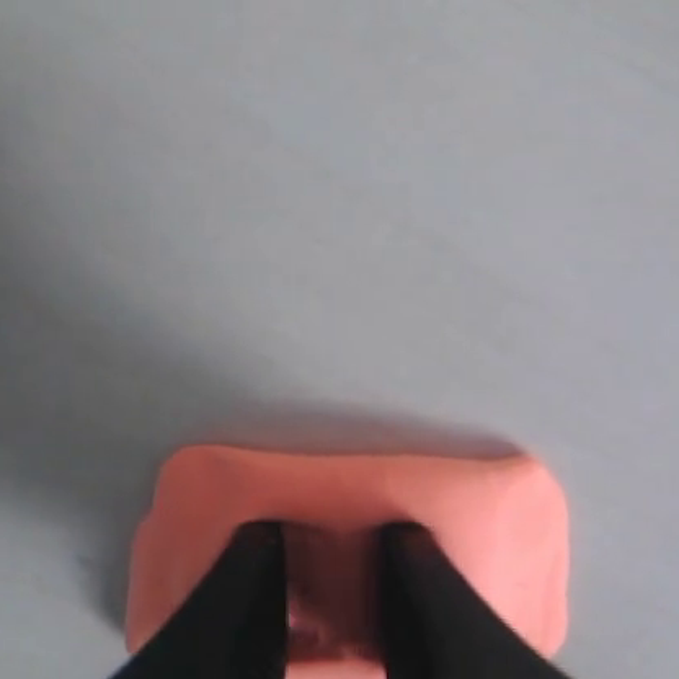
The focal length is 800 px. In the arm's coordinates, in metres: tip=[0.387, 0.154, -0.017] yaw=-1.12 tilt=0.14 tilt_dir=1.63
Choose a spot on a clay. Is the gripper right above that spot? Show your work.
Clay: at (501, 514)
Spot straight below the gripper: (338, 585)
Error right in the image: about 0.022 m
Error up in the image: about 0.014 m
Image right, in the arm's axes = (cos(yaw), sin(yaw)) = (cos(-1.12), sin(-1.12)) = (0.436, -0.900)
Image up, in the arm's axes = (-sin(yaw), cos(yaw)) = (0.900, 0.436)
Move = error right * image right + error up * image up = 0.022 * (0.436, -0.900) + 0.014 * (0.900, 0.436) = (0.022, -0.014) m
Goal = tip + move = (0.387, 0.154) + (0.022, -0.014) = (0.409, 0.140) m
Length of the move = sqrt(0.022^2 + (-0.014)^2) = 0.026 m
Lined up (within 0.02 m)? 0.026 >= 0.02, so no
